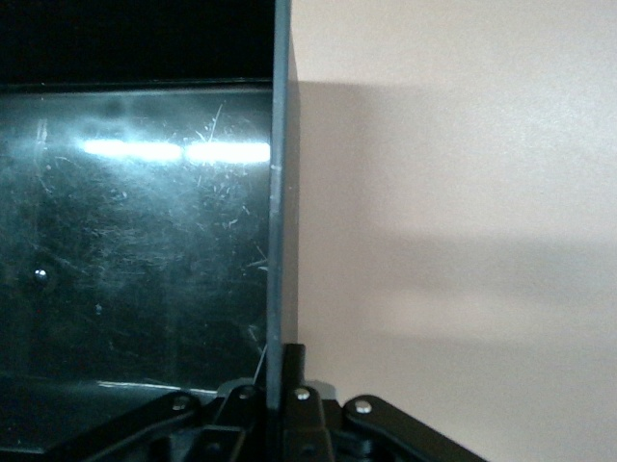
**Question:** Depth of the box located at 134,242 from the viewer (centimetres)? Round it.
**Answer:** Approximately 21 cm.

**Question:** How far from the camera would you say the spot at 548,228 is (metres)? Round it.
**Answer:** Depth: 0.19 m.

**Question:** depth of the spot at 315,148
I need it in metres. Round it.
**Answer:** Roughly 0.20 m.

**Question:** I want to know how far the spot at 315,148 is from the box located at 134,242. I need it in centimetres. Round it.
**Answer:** Estimated: 12 cm.

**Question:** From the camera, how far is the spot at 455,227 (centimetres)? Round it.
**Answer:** Roughly 20 cm from the viewpoint.

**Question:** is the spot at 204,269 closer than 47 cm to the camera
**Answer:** Yes

